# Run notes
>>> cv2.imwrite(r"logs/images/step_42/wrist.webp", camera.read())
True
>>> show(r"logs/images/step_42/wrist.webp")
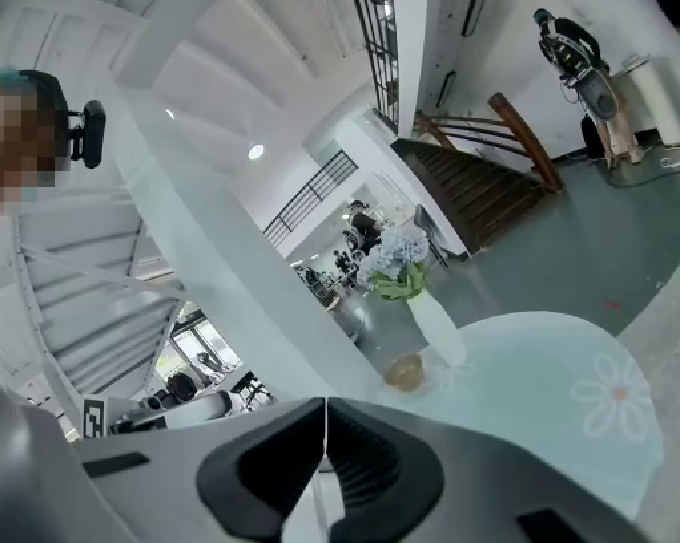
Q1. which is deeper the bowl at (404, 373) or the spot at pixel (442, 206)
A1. spot at pixel (442, 206)

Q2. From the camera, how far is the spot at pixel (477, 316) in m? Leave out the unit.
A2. 1.26

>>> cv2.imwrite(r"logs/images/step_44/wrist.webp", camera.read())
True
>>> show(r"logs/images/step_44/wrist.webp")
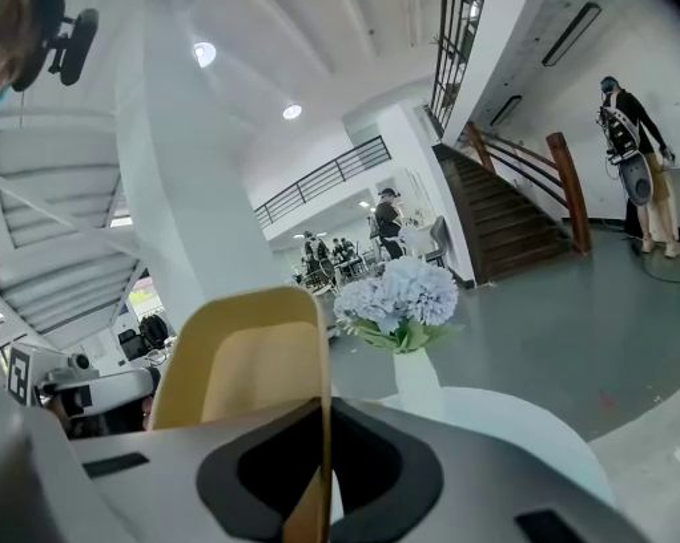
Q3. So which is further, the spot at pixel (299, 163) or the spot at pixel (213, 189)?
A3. spot at pixel (299, 163)

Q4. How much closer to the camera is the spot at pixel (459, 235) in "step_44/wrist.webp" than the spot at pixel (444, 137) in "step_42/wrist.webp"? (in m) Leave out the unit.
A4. 1.36

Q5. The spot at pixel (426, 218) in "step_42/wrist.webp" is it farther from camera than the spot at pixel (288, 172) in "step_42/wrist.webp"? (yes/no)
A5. No

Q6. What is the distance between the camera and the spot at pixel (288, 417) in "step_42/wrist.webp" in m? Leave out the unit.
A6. 0.07

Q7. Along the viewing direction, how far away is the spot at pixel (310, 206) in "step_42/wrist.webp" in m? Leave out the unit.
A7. 5.38

